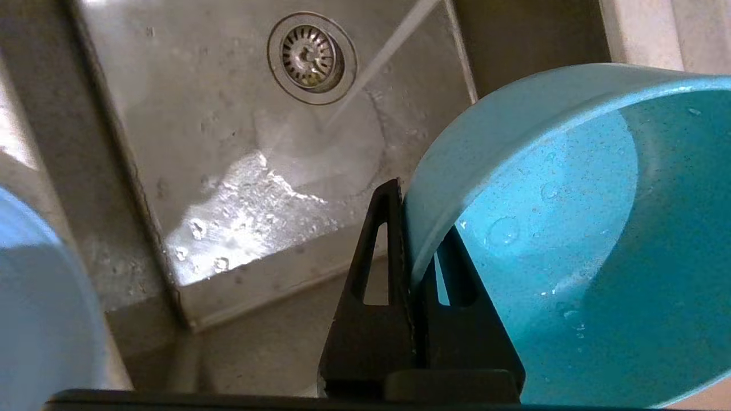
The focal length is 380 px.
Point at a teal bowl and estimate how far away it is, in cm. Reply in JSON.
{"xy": [574, 173], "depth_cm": 14.3}
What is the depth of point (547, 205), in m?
0.151
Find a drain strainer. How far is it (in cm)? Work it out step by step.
Location: (310, 52)
Edge pixels: (271, 34), (352, 82)
Span in the image = √((352 − 271)² + (82 − 34)²) = 94 px
Real span ≈ 11.4 cm
Depth = focal length × real span / span in the image = 380 × 11.4 / 94 = 46.1 cm
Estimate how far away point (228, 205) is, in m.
0.419
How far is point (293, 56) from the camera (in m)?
0.460
